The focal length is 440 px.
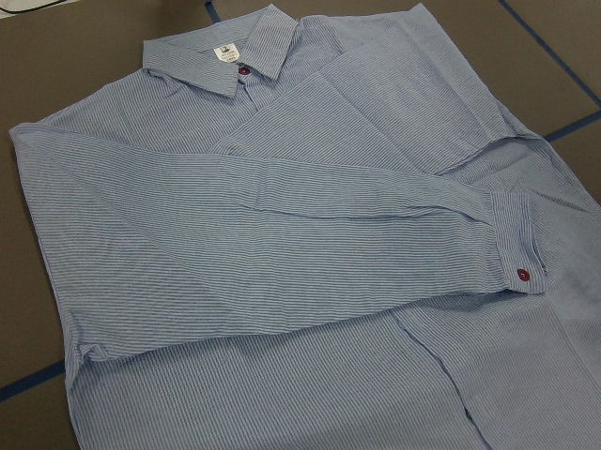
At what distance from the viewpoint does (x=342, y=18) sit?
0.56 metres

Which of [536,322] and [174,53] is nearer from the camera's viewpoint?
[536,322]

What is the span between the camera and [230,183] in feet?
1.41

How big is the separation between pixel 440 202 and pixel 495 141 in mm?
118

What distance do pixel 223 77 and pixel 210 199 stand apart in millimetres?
156

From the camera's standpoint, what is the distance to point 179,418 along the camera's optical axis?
33.7 centimetres

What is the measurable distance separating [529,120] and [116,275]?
49.3cm

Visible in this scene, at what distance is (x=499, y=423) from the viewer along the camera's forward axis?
366mm

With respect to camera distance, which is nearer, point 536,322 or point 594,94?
point 536,322

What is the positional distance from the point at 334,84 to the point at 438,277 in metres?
0.25

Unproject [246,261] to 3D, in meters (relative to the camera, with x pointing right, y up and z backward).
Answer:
(-0.049, -0.031, -0.397)

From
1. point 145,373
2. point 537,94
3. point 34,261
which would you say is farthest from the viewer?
point 537,94

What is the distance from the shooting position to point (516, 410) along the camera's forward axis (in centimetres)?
37.2

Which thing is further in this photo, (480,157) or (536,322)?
(480,157)

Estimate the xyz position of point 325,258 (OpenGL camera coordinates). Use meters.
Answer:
(0.023, -0.029, -0.408)

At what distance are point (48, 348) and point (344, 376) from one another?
239 millimetres

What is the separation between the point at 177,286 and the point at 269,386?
0.381 ft

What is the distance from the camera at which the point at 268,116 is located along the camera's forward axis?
0.47 metres

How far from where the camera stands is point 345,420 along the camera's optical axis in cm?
35.0

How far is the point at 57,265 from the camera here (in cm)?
37.6

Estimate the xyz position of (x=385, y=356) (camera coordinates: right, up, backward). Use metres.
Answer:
(0.073, -0.112, -0.377)

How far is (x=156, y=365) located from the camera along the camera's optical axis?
0.35 meters

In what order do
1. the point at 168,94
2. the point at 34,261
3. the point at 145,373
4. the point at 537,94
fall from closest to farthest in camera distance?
the point at 145,373 < the point at 34,261 < the point at 168,94 < the point at 537,94
